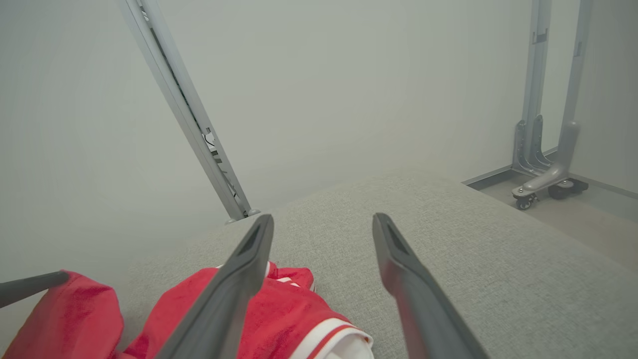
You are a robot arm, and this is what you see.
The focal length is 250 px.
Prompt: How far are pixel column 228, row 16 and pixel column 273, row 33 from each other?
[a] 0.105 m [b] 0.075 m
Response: a

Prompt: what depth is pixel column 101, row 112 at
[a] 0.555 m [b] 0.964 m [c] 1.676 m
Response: a

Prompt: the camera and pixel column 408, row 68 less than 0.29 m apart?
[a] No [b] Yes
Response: a

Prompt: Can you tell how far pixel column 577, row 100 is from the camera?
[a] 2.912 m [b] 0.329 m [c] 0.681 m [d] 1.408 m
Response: c

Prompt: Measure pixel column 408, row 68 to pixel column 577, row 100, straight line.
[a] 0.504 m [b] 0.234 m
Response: a

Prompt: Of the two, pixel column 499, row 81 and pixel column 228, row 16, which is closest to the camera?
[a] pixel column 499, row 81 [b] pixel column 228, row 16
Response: b

